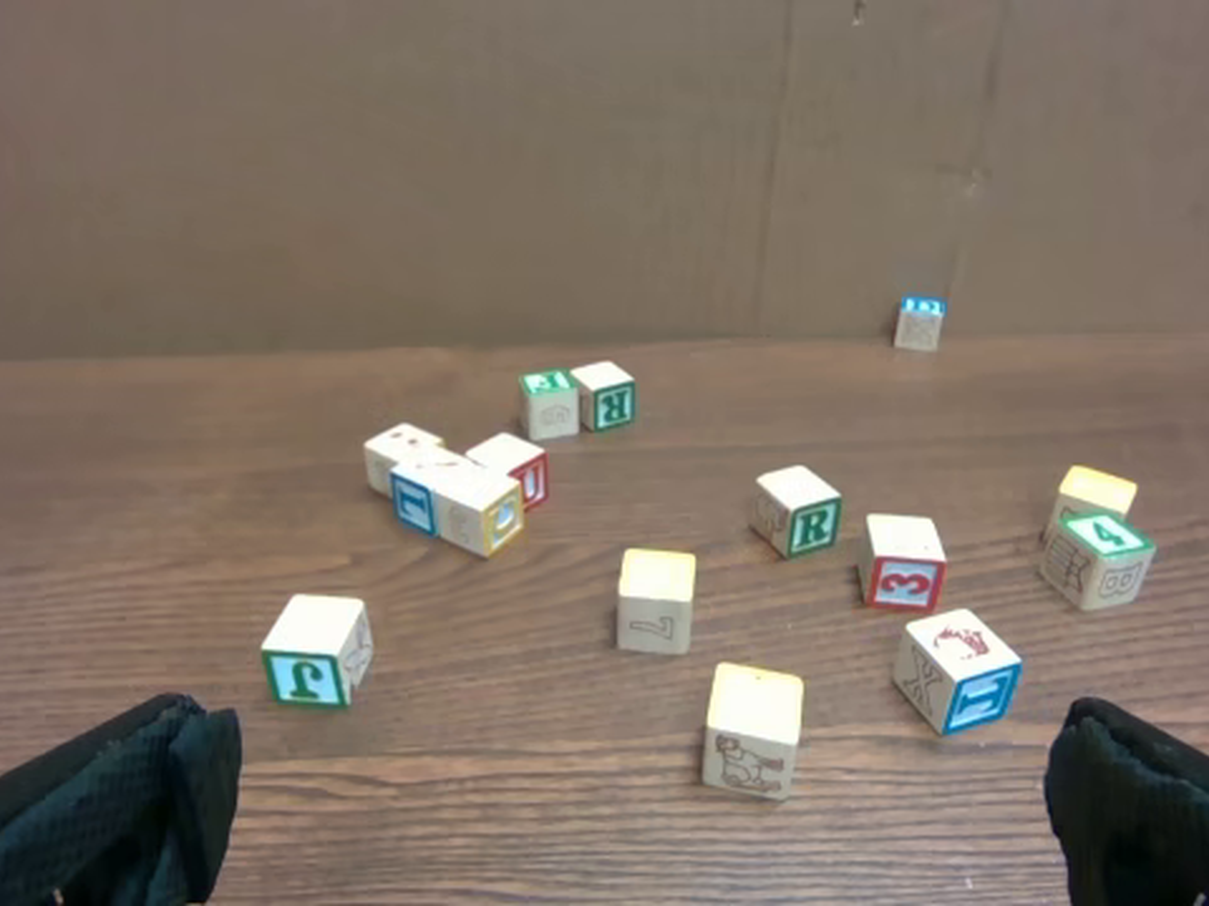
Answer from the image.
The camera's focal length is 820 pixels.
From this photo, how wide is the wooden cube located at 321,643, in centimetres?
The wooden cube located at 321,643: about 4.1cm.
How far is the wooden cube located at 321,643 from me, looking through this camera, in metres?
0.301m, roughly.
